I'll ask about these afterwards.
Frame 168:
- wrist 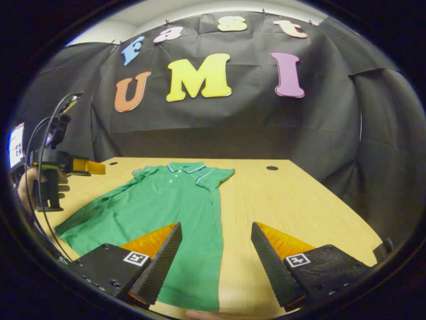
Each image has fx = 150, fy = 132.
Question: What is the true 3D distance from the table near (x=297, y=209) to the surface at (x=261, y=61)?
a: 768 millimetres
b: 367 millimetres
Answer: a: 768 millimetres

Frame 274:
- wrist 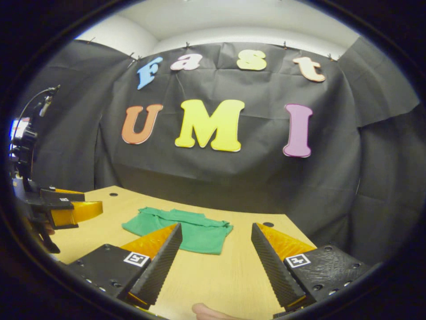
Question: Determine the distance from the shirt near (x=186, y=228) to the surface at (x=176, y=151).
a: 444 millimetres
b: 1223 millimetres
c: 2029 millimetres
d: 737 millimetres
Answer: a: 444 millimetres

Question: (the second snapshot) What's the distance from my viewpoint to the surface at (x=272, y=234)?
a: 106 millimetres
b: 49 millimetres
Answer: a: 106 millimetres

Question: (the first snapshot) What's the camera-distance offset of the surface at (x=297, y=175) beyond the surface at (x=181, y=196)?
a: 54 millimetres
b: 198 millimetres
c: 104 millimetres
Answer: c: 104 millimetres

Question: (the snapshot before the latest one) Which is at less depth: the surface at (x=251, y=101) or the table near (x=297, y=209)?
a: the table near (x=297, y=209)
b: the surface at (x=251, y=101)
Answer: a: the table near (x=297, y=209)

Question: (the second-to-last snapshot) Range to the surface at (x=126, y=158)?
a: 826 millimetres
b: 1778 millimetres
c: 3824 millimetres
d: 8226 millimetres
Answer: a: 826 millimetres

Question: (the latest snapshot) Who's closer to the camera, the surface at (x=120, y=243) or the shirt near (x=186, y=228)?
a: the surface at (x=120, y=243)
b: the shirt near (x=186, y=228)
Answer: a: the surface at (x=120, y=243)

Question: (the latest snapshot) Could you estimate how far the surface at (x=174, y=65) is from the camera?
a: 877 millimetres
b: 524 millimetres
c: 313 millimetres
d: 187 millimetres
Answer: a: 877 millimetres

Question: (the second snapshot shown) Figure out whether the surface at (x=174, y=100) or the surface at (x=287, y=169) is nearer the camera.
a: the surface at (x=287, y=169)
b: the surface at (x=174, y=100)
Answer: a: the surface at (x=287, y=169)

